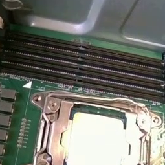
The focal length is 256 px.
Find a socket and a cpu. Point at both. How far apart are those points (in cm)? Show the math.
Socket: pixel (44, 146), depth ≈ 17.9 cm
Cpu: pixel (96, 142), depth ≈ 18.0 cm
Gap across the image ≈ 3.7 cm
Depth gap = 18.0 − 17.9 = 0.1 cm
Total distance = √(gap across the image² + depth gap²) = √(3.7² + 0.1²) = 3.7 cm
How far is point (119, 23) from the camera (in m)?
0.195
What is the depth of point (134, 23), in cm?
19.2
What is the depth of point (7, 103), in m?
0.184
